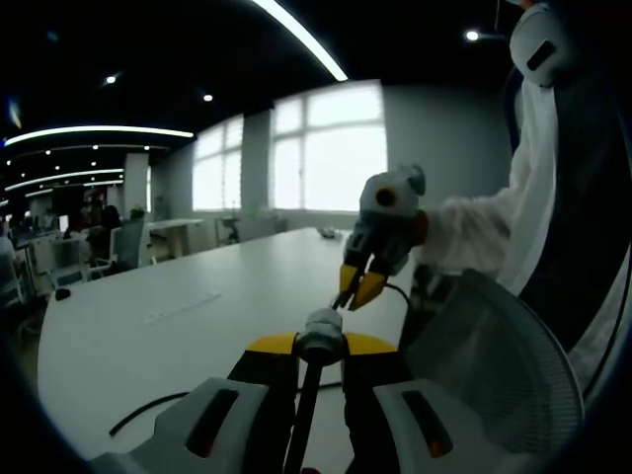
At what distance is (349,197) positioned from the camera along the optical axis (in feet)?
8.14

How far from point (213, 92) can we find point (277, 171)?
1727 millimetres

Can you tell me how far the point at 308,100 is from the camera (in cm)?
243.7

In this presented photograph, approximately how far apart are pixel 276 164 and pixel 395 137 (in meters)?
1.65

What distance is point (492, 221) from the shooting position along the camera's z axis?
0.844 feet

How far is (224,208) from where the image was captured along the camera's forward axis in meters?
3.34

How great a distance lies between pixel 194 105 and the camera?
2.54 metres

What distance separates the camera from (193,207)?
3.75m

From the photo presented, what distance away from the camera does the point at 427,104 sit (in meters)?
1.82

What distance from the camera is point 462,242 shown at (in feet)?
0.93

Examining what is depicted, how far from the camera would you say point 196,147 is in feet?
11.41

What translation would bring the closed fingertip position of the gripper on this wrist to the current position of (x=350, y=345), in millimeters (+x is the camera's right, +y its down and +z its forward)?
(11, -8, -26)

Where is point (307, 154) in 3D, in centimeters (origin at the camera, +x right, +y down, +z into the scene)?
(-15.4, -111.2, 259.6)

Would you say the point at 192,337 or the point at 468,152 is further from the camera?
the point at 468,152

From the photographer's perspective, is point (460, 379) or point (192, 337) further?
point (192, 337)

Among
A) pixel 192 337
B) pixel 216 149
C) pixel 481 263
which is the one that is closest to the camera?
pixel 481 263

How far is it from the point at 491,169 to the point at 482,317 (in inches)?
95.29

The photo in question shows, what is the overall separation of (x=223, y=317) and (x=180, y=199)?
462.9cm

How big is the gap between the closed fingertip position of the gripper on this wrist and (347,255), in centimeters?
14.3

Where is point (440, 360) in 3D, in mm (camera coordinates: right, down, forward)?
(176, 176, 226)

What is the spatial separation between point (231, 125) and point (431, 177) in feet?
10.48

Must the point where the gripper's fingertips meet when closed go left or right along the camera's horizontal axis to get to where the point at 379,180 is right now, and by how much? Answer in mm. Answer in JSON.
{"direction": "right", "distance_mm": 71}

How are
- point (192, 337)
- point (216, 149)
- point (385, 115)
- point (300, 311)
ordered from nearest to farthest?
point (192, 337)
point (300, 311)
point (385, 115)
point (216, 149)

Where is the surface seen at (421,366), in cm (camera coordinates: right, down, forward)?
(16.6, 20.8, 26.4)

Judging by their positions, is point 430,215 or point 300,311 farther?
point 300,311

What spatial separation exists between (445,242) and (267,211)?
281.7 centimetres

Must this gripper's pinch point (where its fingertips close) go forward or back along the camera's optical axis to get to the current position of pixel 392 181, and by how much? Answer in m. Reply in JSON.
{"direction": "forward", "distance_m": 0.121}
